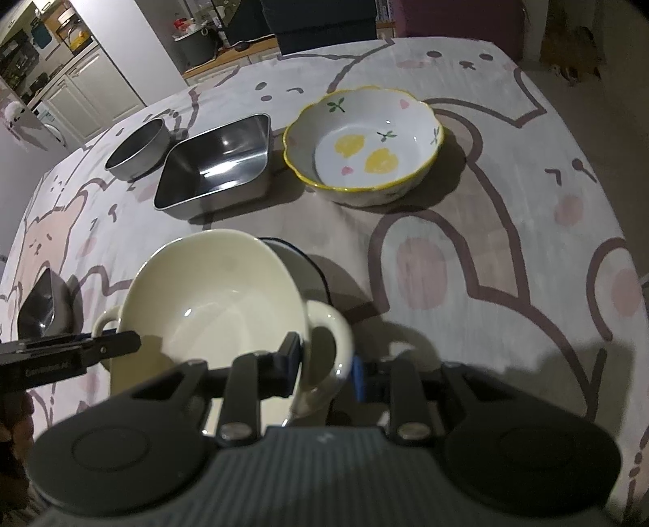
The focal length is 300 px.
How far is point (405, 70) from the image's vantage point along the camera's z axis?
0.346 metres

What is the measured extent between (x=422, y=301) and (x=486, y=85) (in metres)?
0.324

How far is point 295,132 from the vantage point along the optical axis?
28.1 cm

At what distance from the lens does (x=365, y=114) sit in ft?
0.974

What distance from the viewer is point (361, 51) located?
0.389 meters

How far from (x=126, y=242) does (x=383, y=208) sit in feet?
1.056

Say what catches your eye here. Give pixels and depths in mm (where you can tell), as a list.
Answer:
- cream bowl (211, 296): 221 mm
- square steel pan (215, 162): 337 mm
- round steel bowl (138, 148)

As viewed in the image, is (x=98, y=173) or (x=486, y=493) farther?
(x=98, y=173)

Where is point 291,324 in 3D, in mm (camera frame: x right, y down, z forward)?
(-19, 29, 176)

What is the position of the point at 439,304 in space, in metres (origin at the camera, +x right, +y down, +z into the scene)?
(0.089, 0.022, 0.222)

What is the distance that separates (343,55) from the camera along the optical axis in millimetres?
392

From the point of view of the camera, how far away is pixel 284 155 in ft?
0.847

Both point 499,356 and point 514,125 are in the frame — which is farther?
point 514,125

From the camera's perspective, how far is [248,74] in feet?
1.411

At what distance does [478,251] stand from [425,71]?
0.957 feet

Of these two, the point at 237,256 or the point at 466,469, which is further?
the point at 237,256

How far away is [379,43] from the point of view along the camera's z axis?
39.2cm

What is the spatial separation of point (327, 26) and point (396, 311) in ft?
3.551
